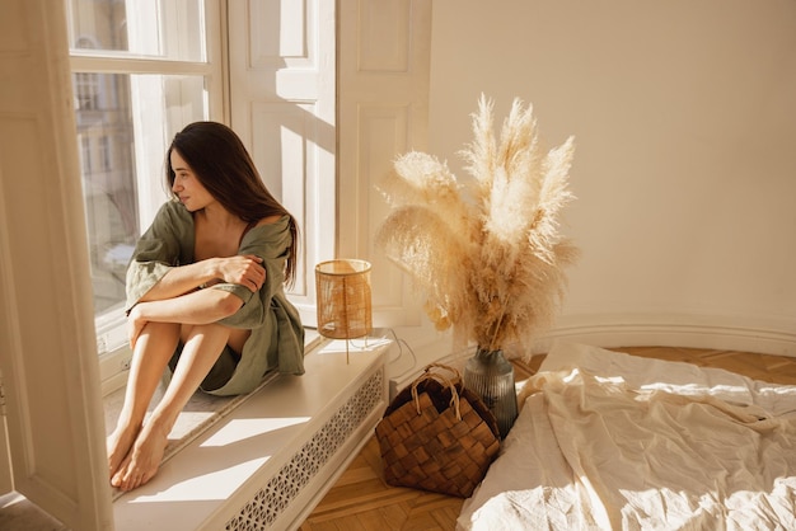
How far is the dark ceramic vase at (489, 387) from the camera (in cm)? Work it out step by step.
Edges: (470, 358), (514, 423)
True size ≈ 28.0 cm
Size in the image = √((514 − 470)² + (423 − 358)²) = 78 px
Focal length ≈ 750 px
Depth = focal length × true size / size in the image = 750 × 28.0 / 78 = 269.2 cm
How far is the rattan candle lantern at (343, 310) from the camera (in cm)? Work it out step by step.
Edges: (345, 259), (346, 363)
True size ≈ 36.5 cm
Size in the image = √((346 − 345)² + (363 − 259)²) = 104 px
Depth = focal length × true size / size in the image = 750 × 36.5 / 104 = 263.2 cm
